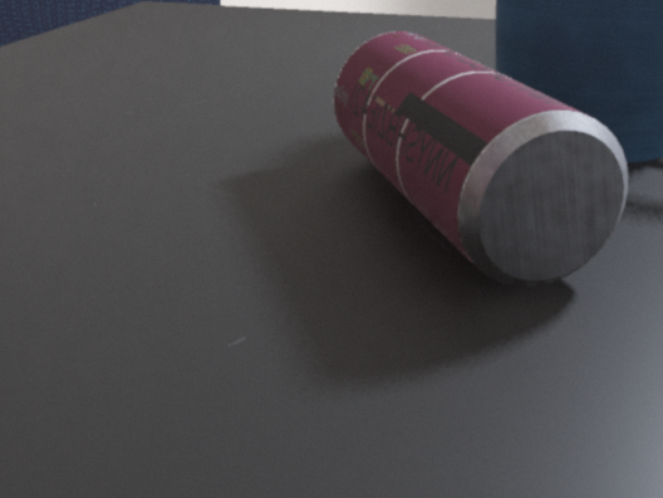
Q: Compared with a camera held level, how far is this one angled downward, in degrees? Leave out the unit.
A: 24
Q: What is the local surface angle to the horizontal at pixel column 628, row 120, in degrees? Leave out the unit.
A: 82
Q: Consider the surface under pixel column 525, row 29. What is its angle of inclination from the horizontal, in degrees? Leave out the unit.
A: 86
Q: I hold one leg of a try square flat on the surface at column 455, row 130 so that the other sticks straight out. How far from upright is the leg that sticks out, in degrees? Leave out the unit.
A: 50
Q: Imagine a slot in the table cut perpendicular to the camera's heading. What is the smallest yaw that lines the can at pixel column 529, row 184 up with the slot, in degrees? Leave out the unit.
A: 74
